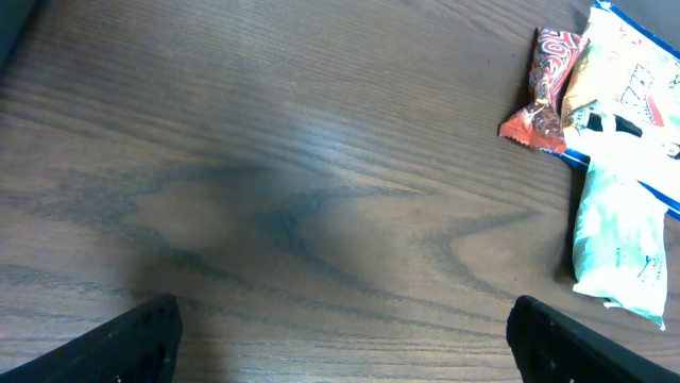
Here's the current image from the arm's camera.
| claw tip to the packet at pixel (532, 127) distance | 26 cm |
